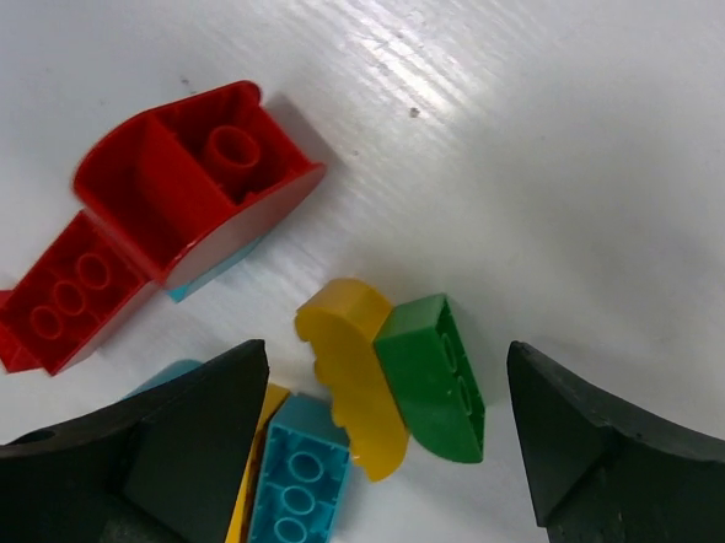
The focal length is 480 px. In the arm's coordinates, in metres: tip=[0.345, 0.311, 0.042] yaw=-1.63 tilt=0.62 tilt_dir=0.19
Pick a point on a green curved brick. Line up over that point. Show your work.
Green curved brick: at (419, 347)
Going straight down, the gripper lands at: (385, 353)
Offset right in the image ≈ 0.012 m
Offset up in the image ≈ 0.006 m
Image right, in the arm's axes = (cos(yaw), sin(yaw)) = (cos(-1.63), sin(-1.63)) = (-0.059, -0.998)
Image up, in the arm's axes = (-sin(yaw), cos(yaw)) = (0.998, -0.059)
Move = offset right × image right + offset up × image up = 0.012 × (-0.059, -0.998) + 0.006 × (0.998, -0.059) = (0.005, -0.012) m
Goal = tip + move = (0.345, 0.311) + (0.005, -0.012) = (0.350, 0.299) m
Distance to move = √(0.005² + (-0.012)²) = 0.013 m
Lined up to begin with (within 0.02 m)? 0.013 < 0.02, so yes
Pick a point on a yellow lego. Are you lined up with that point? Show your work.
Yellow lego: at (342, 318)
Going straight down, the gripper lands at: (385, 353)
Offset right in the image ≈ -0.011 m
Offset up in the image ≈ 0.012 m
Image right, in the arm's axes = (cos(yaw), sin(yaw)) = (cos(-1.63), sin(-1.63)) = (-0.059, -0.998)
Image up, in the arm's axes = (-sin(yaw), cos(yaw)) = (0.998, -0.059)
Move = offset right × image right + offset up × image up = -0.011 × (-0.059, -0.998) + 0.012 × (0.998, -0.059) = (0.013, 0.010) m
Goal = tip + move = (0.345, 0.311) + (0.013, 0.010) = (0.358, 0.321) m
Distance to move = √(0.013² + 0.010²) = 0.016 m
Lined up (within 0.02 m)? 0.016 < 0.02, so yes
